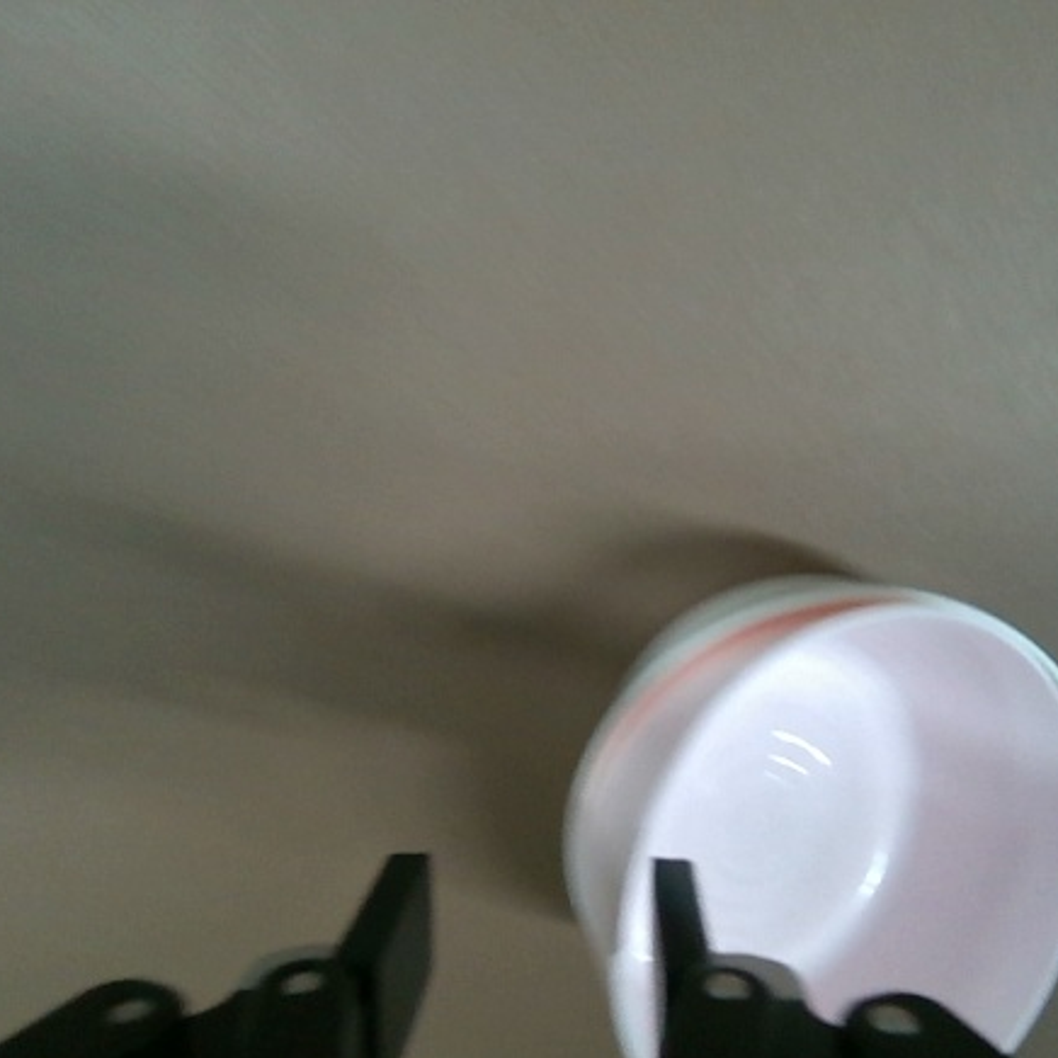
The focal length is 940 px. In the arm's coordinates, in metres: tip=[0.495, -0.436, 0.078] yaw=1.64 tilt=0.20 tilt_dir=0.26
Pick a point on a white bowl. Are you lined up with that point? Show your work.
White bowl: at (872, 765)
Spot straight below the gripper: (544, 750)
Error right in the image ≈ 0.079 m
Error up in the image ≈ 0.002 m
Image right, in the arm's axes = (cos(yaw), sin(yaw)) = (cos(1.64), sin(1.64)) = (-0.069, 0.998)
Image up, in the arm's axes = (-sin(yaw), cos(yaw)) = (-0.998, -0.069)
Move = error right * image right + error up * image up = 0.079 * (-0.069, 0.998) + 0.002 * (-0.998, -0.069) = (-0.007, 0.079) m
New position = tip + move = (0.495, -0.436) + (-0.007, 0.079) = (0.488, -0.357) m
Length of the move = sqrt((-0.007)^2 + 0.079^2) = 0.079 m
Lined up (within 0.02 m)? 0.079 >= 0.02, so no
